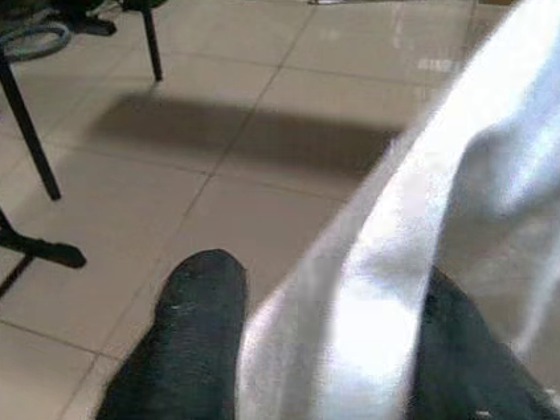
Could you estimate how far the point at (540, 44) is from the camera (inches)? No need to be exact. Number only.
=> 3
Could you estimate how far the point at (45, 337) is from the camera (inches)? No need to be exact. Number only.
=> 41
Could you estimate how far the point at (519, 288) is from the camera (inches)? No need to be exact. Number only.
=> 4
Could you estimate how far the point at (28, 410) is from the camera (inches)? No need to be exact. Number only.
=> 36
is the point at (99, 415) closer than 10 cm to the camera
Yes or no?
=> yes
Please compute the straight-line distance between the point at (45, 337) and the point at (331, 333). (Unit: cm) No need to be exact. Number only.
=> 110
